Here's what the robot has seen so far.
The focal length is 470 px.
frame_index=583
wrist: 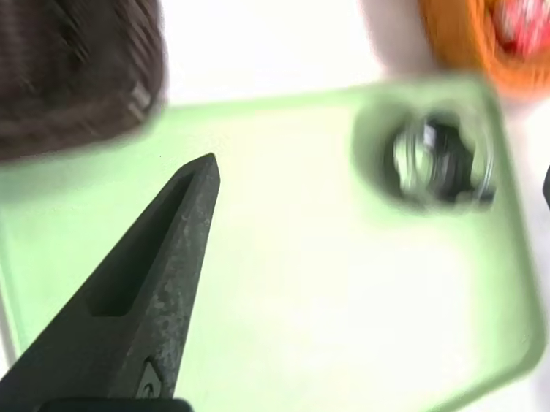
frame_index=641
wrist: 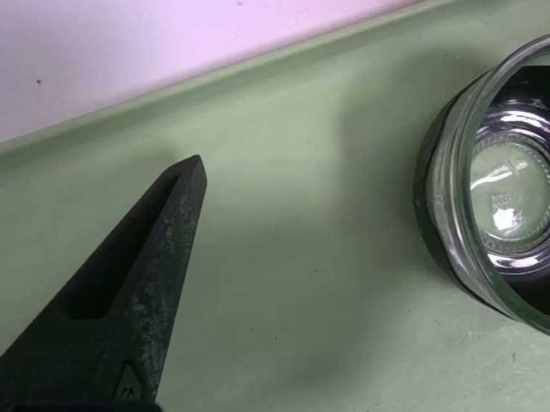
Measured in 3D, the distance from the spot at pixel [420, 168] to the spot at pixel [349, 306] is 5.0 cm.
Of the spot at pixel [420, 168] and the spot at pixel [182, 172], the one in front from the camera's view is the spot at pixel [182, 172].
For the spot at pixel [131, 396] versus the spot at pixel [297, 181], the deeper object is the spot at pixel [297, 181].
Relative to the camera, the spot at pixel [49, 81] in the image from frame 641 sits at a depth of 15.9 cm.
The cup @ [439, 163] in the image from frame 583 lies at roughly 33.4 cm from the camera.
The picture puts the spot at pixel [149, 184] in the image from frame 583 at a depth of 30.7 cm.
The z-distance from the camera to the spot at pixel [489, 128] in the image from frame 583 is 39.9 cm.
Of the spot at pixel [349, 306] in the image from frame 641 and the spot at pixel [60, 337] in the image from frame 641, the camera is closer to the spot at pixel [60, 337] in the image from frame 641.
